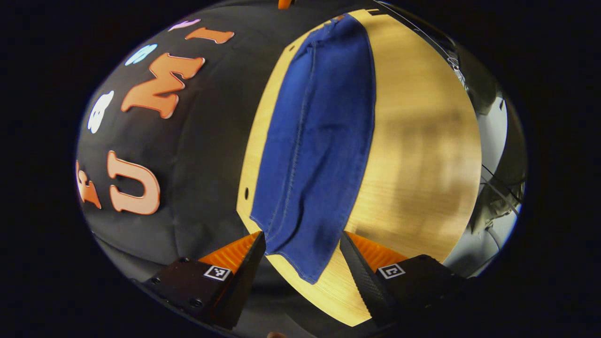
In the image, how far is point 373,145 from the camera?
0.558 feet

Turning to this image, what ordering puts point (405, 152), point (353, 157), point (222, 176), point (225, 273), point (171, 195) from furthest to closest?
1. point (222, 176)
2. point (171, 195)
3. point (353, 157)
4. point (405, 152)
5. point (225, 273)

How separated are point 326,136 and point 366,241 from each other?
18.5cm

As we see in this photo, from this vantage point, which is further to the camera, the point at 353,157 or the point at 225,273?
the point at 353,157

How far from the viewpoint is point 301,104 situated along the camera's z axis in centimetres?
30.8

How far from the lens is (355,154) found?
18.9 cm

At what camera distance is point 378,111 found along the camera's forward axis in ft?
0.538

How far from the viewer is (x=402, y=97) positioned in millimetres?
133

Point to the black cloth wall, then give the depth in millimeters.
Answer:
[207, 155], 542 millimeters

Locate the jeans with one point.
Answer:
(314, 155)

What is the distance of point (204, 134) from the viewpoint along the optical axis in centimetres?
51.3

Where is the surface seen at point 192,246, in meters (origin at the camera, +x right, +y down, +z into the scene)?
(-0.497, 0.392, 0.483)

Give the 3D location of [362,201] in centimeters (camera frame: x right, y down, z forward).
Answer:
(7.9, 4.3, 17.4)

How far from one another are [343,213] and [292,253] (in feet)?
0.539

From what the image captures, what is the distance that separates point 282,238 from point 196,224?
0.502 m

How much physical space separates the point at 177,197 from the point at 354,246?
0.654 m

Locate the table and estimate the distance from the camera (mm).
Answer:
(423, 155), 117 mm

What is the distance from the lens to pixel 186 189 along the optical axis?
1.605 feet

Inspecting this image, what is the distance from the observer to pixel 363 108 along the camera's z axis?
0.181 metres

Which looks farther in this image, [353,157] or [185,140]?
[185,140]
